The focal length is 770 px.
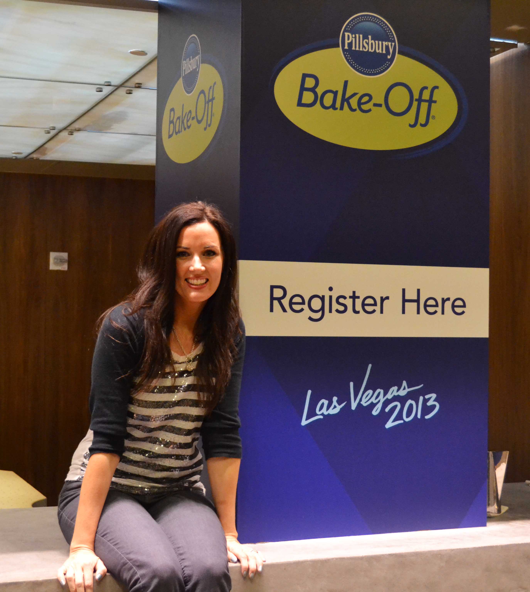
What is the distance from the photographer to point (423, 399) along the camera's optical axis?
257 centimetres

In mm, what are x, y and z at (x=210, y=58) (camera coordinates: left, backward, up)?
(179, -2529, 781)

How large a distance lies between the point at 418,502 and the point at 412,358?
0.48 m

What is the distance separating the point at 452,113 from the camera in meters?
2.60

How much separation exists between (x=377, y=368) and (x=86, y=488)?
3.31 feet

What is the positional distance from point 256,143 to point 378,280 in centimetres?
60

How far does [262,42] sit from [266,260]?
671mm

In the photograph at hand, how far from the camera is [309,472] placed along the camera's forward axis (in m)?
2.44

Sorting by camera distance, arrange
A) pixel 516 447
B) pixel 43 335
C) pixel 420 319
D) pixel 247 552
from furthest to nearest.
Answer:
pixel 43 335 → pixel 516 447 → pixel 420 319 → pixel 247 552

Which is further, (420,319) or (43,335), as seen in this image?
(43,335)

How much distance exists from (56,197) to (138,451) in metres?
5.03

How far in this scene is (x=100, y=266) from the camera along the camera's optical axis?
22.7ft

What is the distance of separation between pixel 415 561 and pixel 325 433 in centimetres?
47

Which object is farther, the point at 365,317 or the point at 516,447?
the point at 516,447

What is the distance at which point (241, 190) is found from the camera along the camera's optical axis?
92.4 inches

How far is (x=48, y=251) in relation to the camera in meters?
6.76

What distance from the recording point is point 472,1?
8.59 feet

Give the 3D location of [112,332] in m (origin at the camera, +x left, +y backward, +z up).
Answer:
(0.41, -2.08, -0.10)

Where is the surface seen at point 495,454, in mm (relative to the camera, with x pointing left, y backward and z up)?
(-834, -2777, -574)

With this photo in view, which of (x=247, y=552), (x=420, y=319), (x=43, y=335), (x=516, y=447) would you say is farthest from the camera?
(x=43, y=335)

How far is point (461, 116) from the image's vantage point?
261 centimetres

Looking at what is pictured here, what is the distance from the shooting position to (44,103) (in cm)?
461
